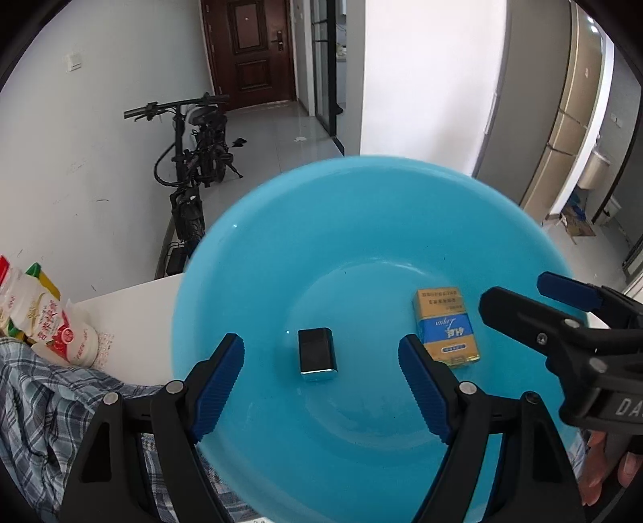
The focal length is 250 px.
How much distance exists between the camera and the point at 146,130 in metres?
1.037

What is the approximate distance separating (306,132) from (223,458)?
267.5 cm

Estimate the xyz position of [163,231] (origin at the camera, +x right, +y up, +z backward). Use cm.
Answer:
(-98.3, 24.7, -129.4)

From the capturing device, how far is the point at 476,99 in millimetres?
1034

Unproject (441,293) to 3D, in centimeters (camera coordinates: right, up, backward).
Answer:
(12.6, -2.3, -23.9)

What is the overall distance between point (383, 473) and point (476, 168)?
1.973 meters

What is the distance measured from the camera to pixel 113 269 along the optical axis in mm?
773

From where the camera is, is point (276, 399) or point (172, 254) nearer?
point (276, 399)

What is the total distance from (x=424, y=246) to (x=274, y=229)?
16.5cm

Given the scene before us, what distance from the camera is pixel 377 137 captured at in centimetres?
124.5

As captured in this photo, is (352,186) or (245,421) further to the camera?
(352,186)

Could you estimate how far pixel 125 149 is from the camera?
0.846 metres

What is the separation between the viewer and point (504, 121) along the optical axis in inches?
40.11

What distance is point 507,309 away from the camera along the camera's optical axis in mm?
82

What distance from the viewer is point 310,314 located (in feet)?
0.795

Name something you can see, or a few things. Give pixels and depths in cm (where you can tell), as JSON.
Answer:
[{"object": "white bottle", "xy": [52, 326]}, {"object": "white desk", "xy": [133, 310], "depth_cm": 25.9}, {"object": "plaid cloth", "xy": [44, 406]}]

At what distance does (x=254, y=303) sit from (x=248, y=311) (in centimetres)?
1.0
